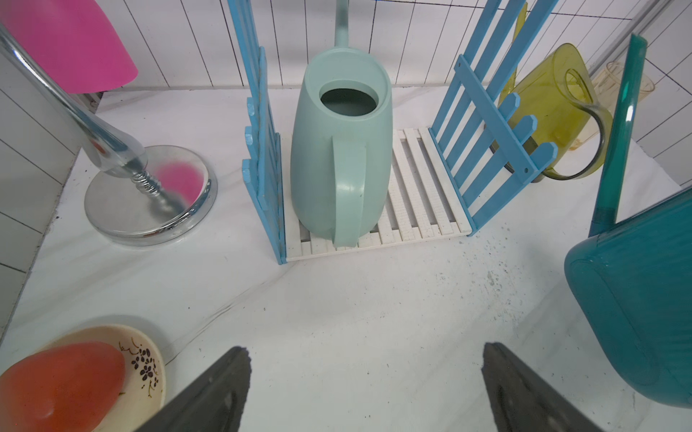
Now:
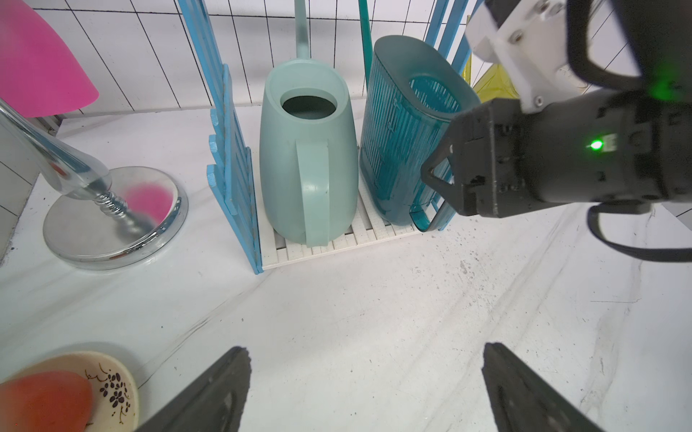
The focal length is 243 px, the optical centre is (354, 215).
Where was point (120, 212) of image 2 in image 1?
[154, 190]
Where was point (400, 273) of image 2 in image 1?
[424, 278]
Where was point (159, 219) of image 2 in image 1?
[190, 201]
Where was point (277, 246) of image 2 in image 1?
[301, 239]
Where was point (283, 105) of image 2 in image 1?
[322, 97]
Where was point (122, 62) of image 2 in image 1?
[159, 37]
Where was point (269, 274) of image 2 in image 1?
[292, 266]
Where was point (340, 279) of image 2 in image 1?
[362, 278]
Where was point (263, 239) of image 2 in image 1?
[288, 230]
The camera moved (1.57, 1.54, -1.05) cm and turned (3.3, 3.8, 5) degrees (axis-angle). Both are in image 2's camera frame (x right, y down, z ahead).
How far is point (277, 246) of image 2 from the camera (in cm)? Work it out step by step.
In image 1: (301, 239)
Lens distortion: small
Corrected for the turn = (301, 239) rotated by (-3.3, -3.8, -5) degrees = (286, 259)
Parallax in y = 259 − 246 = 13 px
Pixels from centre = 259 − 215 = 44 px
Depth = (focal length × move down − pixels from centre × move ahead) ÷ parallax = (243 × 1.54 − 44 × (-1.05)) ÷ 13 = (374.22 − (-46.2)) ÷ 13 = 420.42 ÷ 13 = 32.3 cm
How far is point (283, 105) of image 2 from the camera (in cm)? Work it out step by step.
In image 1: (322, 97)
Lens distortion: small, but non-square pixels can throw off triangulation
Depth by eye ≈ 23.4 cm
